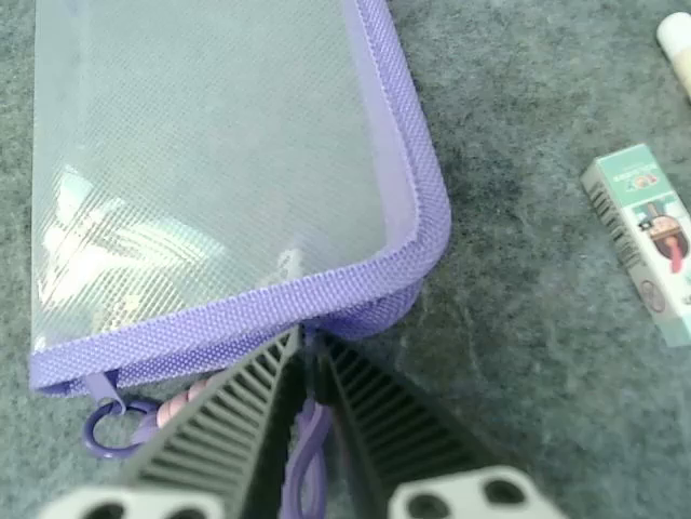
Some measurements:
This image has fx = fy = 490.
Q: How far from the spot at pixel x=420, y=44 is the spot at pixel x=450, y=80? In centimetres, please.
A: 2.0 centimetres
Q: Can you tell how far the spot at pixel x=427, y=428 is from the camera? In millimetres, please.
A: 88 millimetres
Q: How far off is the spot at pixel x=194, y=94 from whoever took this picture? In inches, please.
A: 7.4 inches
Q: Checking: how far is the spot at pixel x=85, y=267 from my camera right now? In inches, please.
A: 6.7 inches
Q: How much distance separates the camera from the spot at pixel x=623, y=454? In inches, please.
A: 5.4 inches
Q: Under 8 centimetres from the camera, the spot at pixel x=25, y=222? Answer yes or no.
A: no
